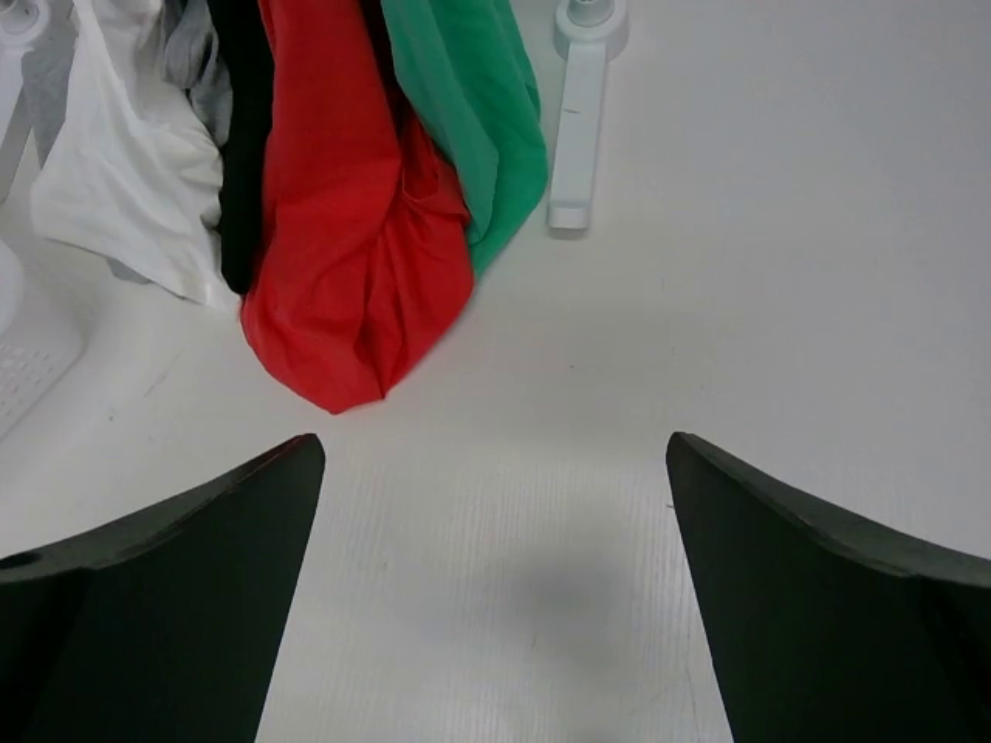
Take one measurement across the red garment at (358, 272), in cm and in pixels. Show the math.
True size ~ 22.2 cm
Edges: (351, 405), (372, 45)
Apparent size = sqrt((372 - 351)**2 + (405 - 45)**2) = 361 px
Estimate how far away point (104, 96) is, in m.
0.453
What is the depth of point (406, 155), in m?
0.393
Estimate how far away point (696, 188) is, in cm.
44.0
